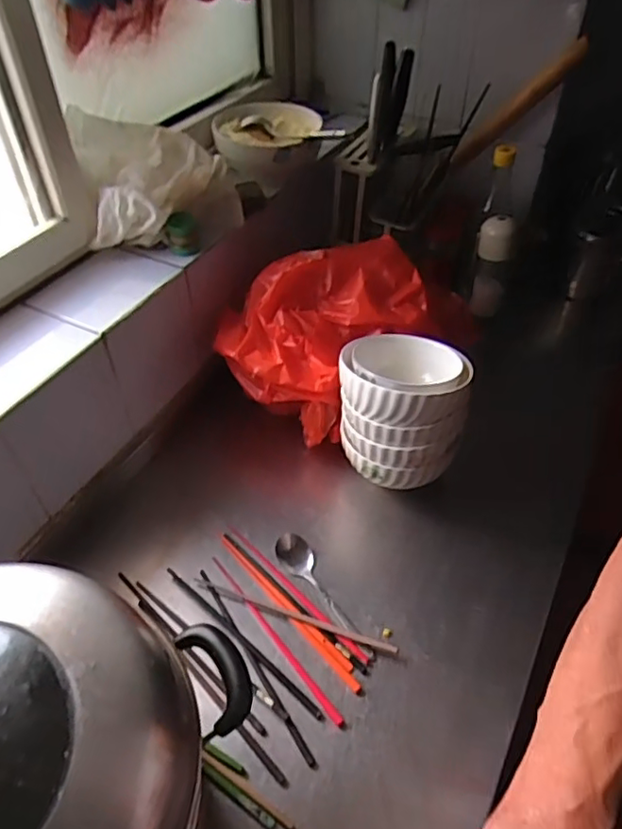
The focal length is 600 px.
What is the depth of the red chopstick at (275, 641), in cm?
64.9
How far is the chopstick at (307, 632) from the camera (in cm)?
67.2
